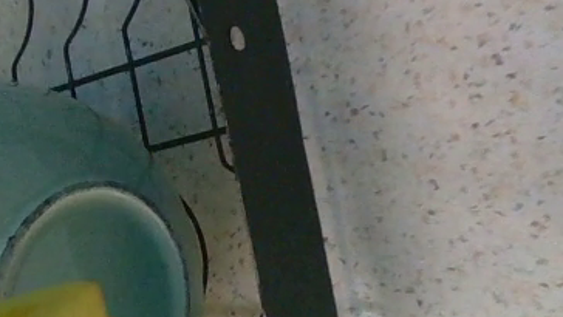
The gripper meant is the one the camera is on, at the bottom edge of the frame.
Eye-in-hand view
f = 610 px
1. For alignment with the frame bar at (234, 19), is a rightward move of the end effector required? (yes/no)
No
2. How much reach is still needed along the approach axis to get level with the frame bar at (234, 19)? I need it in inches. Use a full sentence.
Along the tool axis, the frame bar at (234, 19) sits beyond the tool tip by 4.6 inches.
